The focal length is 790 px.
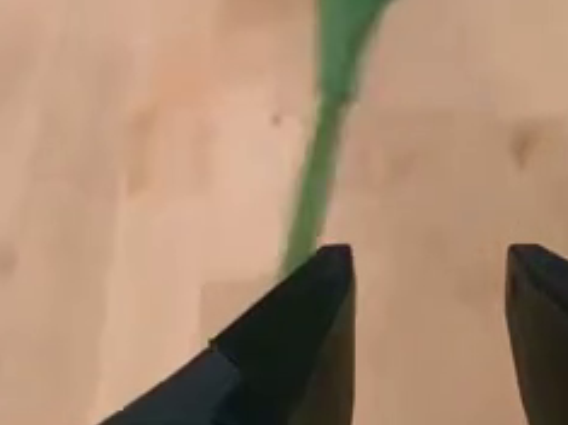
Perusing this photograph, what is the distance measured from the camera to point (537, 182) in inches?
15.23

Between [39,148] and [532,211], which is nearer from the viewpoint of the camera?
[532,211]

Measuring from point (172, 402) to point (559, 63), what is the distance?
1.311ft

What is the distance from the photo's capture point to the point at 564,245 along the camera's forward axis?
370mm

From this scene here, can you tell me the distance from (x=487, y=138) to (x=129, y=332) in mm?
203

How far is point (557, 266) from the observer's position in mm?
94

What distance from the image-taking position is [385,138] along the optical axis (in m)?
0.410

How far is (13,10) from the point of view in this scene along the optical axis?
0.489m

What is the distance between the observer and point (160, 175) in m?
0.418

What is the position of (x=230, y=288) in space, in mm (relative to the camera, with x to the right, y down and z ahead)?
(-24, 36, 383)

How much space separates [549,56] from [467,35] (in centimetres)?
4.8

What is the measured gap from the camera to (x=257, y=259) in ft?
1.273

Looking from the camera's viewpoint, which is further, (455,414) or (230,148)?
(230,148)

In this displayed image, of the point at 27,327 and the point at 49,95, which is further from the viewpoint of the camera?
the point at 49,95

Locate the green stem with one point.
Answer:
[337, 78]

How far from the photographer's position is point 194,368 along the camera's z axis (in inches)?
2.87

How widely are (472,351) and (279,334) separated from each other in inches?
11.49

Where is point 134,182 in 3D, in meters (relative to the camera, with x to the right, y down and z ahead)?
(-0.077, -0.016, 0.419)
